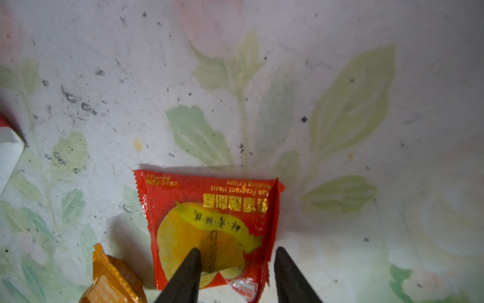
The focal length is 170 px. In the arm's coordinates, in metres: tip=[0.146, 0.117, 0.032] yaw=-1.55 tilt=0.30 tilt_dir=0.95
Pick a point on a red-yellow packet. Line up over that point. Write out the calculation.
Red-yellow packet: at (217, 215)
Going straight down, the gripper lands at: (235, 255)
Error right in the picture ≈ -0.012 m
Error up in the picture ≈ 0.019 m
Picture right, in the arm's axes = (cos(yaw), sin(yaw)) = (cos(-1.55), sin(-1.55)) = (0.021, -1.000)
Picture up, in the arm's axes = (-sin(yaw), cos(yaw)) = (1.000, 0.021)
Move = error right × picture right + error up × picture up = -0.012 × (0.021, -1.000) + 0.019 × (1.000, 0.021) = (0.019, 0.012) m
Goal = tip + move = (0.146, 0.117) + (0.019, 0.012) = (0.165, 0.129) m
Distance to move = √(0.019² + 0.012²) = 0.022 m
Lined up already (within 0.02 m)? 0.022 ≥ 0.02, so no
